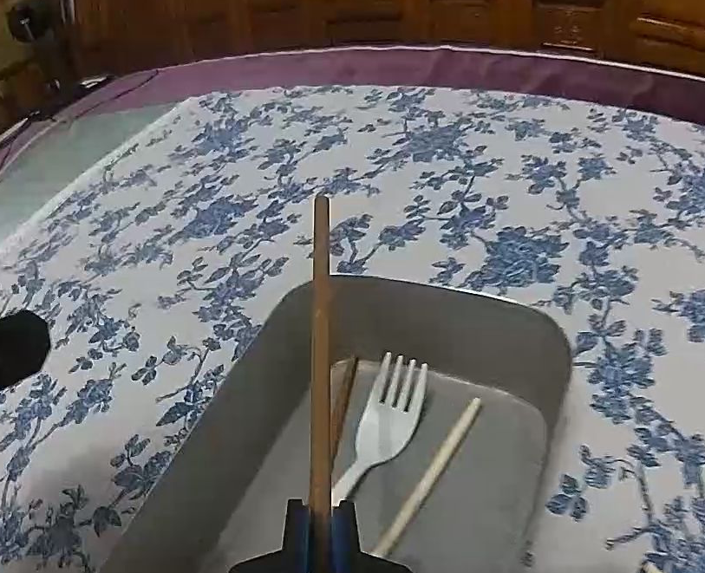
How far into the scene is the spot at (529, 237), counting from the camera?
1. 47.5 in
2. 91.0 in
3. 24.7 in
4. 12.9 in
4
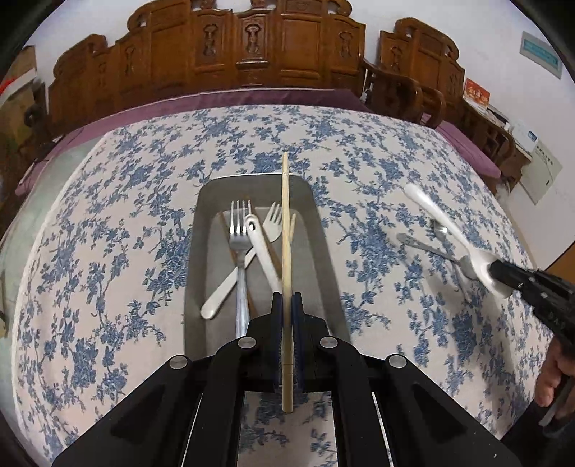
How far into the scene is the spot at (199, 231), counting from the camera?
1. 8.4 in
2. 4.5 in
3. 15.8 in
1
